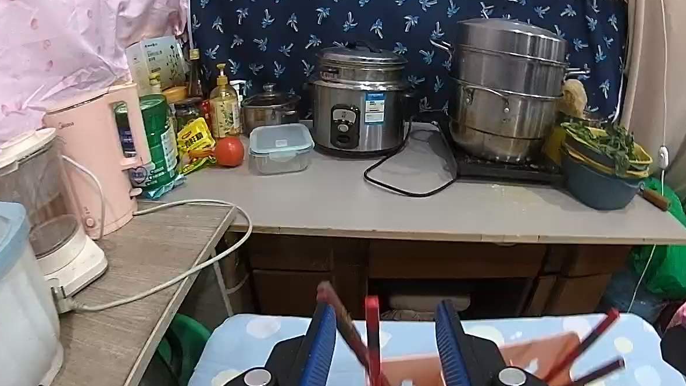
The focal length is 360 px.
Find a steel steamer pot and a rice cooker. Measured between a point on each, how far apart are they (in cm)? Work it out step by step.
Steel steamer pot: at (508, 89), depth: about 70.8 cm
Rice cooker: at (360, 106), depth: about 80.8 cm
Gap across the image: about 32.5 cm
Depth gap = 80.8 - 70.8 = 10.0 cm
Straight-line distance = sqrt(gap across the image^2 + depth gap^2) = sqrt(32.5^2 + 10.0^2) = 34.0 cm
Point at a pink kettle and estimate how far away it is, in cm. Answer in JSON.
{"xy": [99, 165], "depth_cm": 45.8}
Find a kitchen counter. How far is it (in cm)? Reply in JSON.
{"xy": [442, 211], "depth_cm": 68.4}
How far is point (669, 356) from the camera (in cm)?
11.3
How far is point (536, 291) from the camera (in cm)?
88.4
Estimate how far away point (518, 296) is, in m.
0.933
